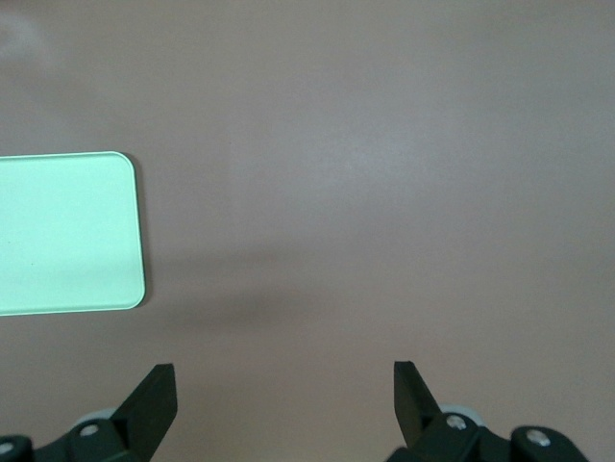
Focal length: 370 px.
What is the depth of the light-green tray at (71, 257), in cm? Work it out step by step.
Actual size ≈ 26.6 cm
Edges: (65, 154), (73, 311)
Apparent size = √((73 − 65)² + (311 − 154)²) = 157 px
Distance from the camera = focal length × actual size / apparent size = 370 × 26.6 / 157 = 62.7 cm
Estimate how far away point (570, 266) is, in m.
0.64
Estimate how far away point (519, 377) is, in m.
0.66
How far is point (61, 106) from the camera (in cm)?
60.9
